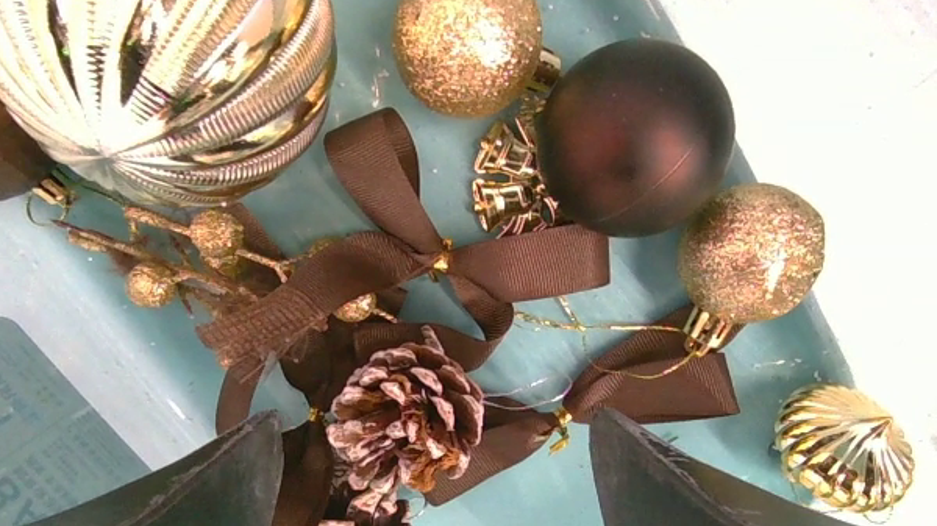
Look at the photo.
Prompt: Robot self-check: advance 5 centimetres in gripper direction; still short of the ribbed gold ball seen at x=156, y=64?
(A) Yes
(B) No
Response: (B)

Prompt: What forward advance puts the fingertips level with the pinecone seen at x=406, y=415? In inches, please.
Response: 0.4 inches

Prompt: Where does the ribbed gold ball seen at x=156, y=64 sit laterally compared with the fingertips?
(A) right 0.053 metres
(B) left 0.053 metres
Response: (B)

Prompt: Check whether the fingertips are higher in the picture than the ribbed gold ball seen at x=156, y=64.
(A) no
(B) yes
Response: (A)

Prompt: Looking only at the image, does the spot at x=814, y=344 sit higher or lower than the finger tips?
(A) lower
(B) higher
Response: (B)

